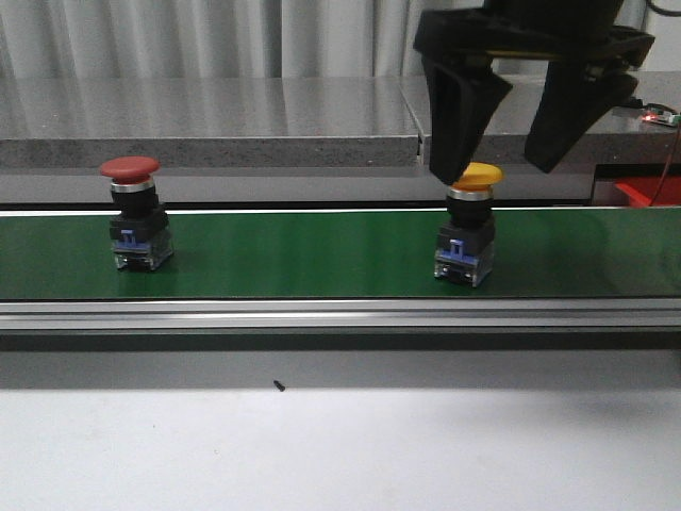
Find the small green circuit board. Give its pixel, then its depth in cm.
(652, 111), 66.2 cm
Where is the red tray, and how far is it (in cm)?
(638, 188), 66.1 cm
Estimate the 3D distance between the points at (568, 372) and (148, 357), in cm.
30.8
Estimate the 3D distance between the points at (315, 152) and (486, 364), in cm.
36.5
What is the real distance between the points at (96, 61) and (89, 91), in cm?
7.3
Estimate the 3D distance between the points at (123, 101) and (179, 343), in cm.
116.0
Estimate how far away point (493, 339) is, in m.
0.409
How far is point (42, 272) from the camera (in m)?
0.375
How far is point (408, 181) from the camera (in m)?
0.679
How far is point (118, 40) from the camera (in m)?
1.312
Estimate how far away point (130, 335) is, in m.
0.421
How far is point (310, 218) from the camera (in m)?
0.462
